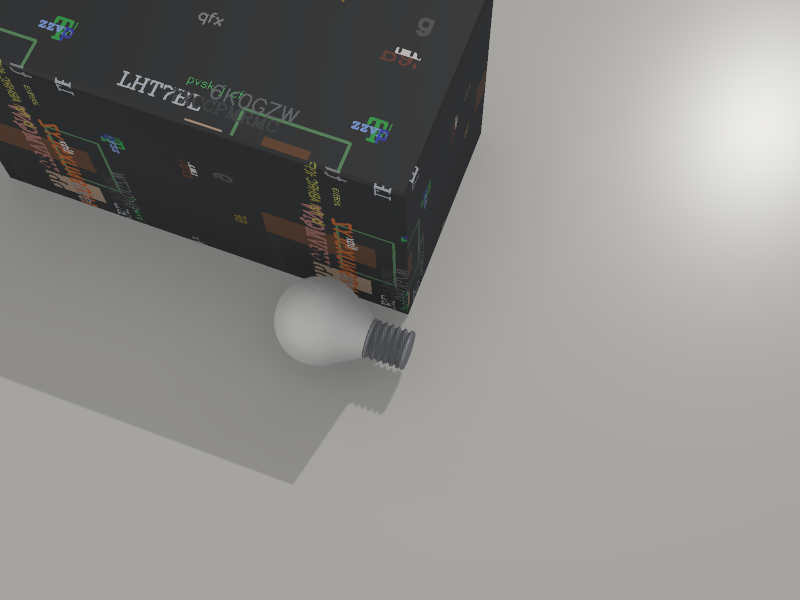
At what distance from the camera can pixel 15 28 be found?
326 millimetres

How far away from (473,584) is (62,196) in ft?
0.563

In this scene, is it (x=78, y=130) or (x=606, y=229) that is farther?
(x=606, y=229)

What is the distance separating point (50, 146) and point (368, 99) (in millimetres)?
101

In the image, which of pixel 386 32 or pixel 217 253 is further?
pixel 217 253

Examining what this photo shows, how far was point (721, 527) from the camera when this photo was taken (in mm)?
354

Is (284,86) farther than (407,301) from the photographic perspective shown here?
No

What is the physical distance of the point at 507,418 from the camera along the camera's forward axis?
366mm

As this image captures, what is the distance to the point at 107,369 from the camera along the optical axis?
37.3 cm

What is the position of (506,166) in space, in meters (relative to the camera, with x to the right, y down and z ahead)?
(0.033, -0.041, 0.397)

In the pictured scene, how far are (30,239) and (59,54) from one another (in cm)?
8.4

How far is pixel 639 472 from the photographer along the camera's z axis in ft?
1.181

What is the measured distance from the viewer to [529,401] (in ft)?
1.208

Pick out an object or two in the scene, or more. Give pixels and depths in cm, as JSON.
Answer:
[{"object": "bulb", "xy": [335, 326], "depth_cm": 35.3}]

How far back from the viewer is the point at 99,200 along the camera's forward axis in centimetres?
38.6

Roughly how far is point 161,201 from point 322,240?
52mm

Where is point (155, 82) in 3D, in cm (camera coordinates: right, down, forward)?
(-6.1, -5.4, 32.0)

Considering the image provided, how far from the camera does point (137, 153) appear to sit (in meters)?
0.343
